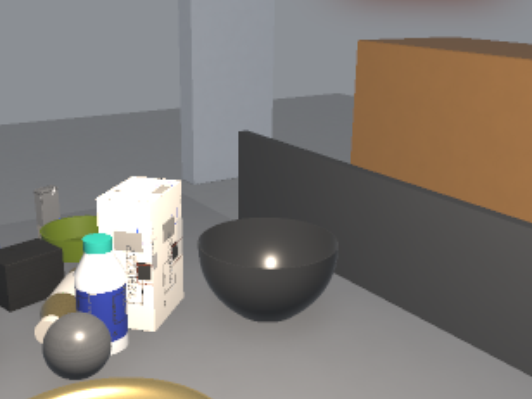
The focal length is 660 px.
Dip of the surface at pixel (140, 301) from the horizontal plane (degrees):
90 degrees
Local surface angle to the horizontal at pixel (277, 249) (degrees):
68 degrees
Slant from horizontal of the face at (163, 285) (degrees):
90 degrees
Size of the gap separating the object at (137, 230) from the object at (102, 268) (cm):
1.2 centimeters
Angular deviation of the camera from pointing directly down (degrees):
72 degrees
